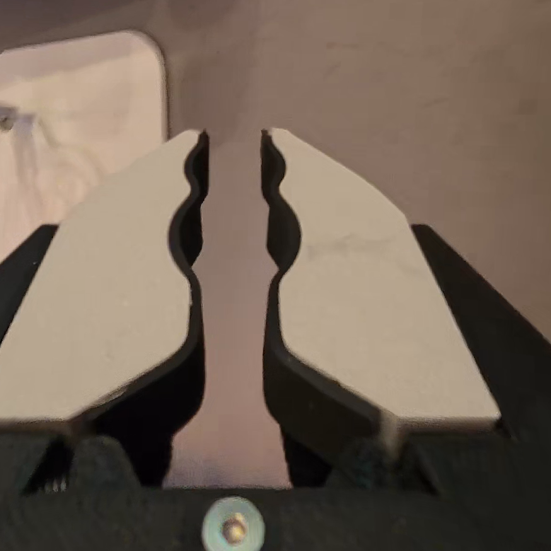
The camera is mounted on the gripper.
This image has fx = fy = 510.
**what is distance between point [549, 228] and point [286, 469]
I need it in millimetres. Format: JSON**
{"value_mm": 186}

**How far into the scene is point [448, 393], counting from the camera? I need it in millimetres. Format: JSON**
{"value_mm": 71}

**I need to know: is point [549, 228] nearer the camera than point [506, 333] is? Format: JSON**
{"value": false}

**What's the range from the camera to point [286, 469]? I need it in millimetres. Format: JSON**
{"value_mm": 306}

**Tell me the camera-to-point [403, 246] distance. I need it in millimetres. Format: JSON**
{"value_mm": 91}

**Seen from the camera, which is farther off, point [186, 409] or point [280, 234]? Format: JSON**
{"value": "point [280, 234]"}

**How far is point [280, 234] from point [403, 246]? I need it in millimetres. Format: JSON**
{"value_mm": 25}

